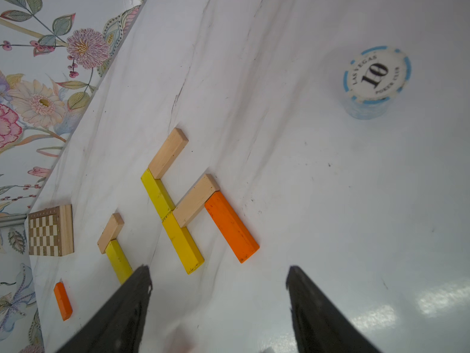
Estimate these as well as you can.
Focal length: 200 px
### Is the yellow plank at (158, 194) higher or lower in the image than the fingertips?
higher

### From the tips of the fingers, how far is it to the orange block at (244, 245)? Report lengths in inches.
about 6.8 in

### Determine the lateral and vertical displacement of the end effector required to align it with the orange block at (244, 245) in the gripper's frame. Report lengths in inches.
right 1.3 in, down 4.4 in

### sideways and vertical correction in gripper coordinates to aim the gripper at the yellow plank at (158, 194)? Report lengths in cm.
left 10.3 cm, down 10.7 cm

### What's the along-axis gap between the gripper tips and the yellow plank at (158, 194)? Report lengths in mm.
about 226 mm

